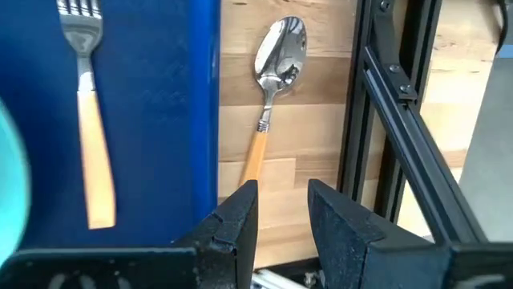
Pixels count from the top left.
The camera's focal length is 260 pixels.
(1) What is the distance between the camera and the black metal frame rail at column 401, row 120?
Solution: The black metal frame rail at column 401, row 120 sits about 20.2cm away.
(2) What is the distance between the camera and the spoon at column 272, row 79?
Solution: Maybe 22.7cm.
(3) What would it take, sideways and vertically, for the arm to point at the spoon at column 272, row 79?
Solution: Jog 0.0cm left and 2.9cm up.
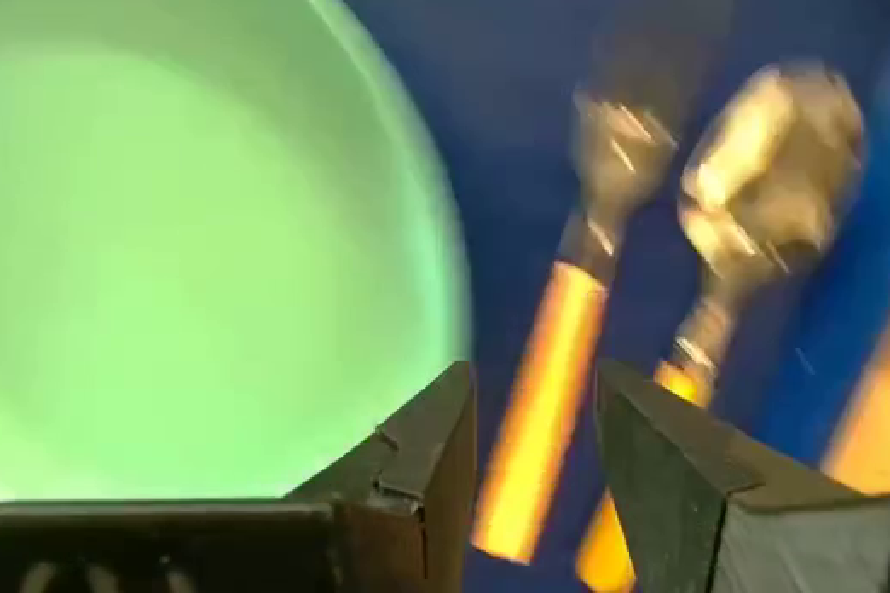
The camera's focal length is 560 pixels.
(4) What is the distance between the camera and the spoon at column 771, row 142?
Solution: The spoon at column 771, row 142 sits about 16.6cm away.
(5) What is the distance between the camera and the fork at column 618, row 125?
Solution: Maybe 17.4cm.
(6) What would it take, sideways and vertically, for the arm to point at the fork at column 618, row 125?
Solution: Jog 3.0cm right and 4.3cm up.
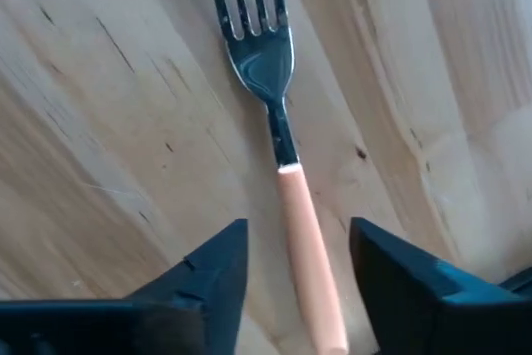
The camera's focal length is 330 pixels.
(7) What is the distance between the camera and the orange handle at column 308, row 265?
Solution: The orange handle at column 308, row 265 sits about 15.4cm away.
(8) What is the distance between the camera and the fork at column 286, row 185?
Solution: Maybe 14.2cm.
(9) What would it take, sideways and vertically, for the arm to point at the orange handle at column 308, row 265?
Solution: Jog 0.7cm right and 3.8cm down.
